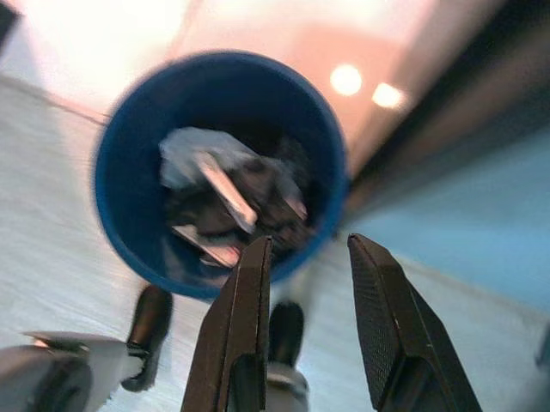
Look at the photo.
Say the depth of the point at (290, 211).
Close to 508 mm.
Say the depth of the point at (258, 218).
Close to 493 mm.
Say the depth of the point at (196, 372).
Close to 67 mm.
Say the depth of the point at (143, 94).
Close to 427 mm.
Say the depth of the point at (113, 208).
Close to 418 mm.
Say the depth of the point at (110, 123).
Close to 416 mm.
